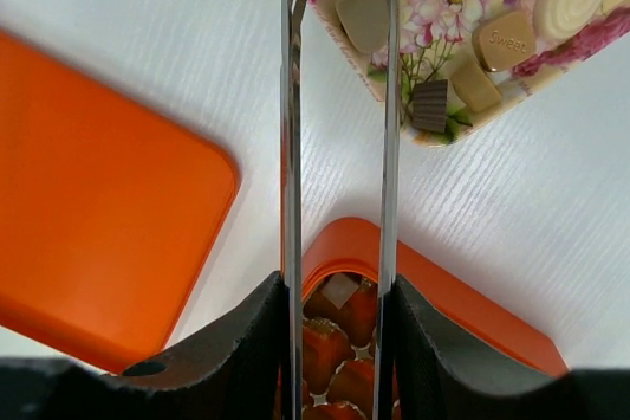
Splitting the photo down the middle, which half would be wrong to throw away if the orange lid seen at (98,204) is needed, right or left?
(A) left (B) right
(A) left
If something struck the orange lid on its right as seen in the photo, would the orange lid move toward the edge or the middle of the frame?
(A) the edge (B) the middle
(A) the edge
